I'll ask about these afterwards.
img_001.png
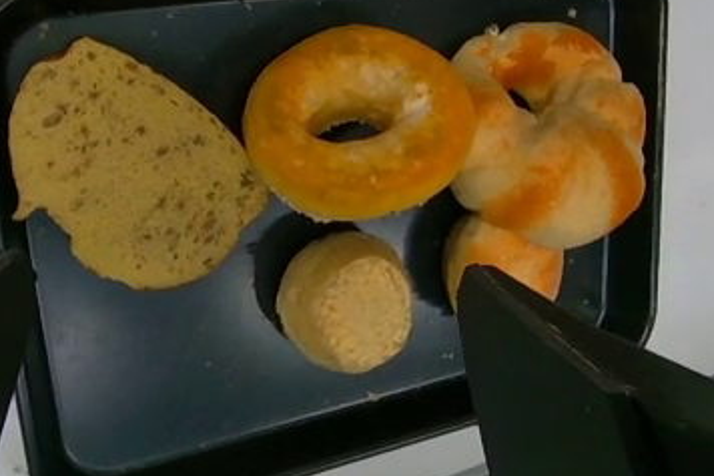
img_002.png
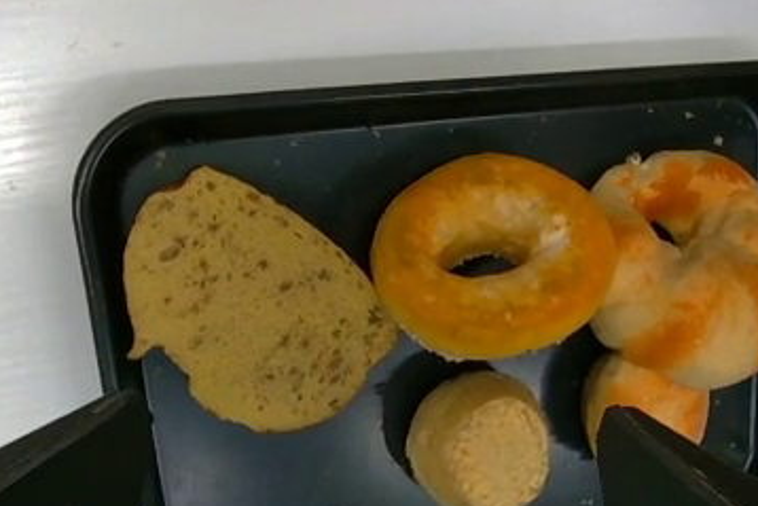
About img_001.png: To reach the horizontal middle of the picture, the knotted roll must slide left.
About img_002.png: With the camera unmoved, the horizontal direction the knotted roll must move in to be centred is left.
